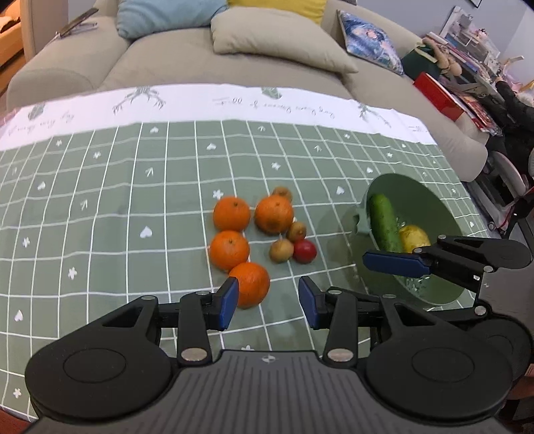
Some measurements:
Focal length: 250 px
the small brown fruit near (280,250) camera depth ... 28.3 cm
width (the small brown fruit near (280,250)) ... 2.9 cm
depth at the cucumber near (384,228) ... 29.8 cm
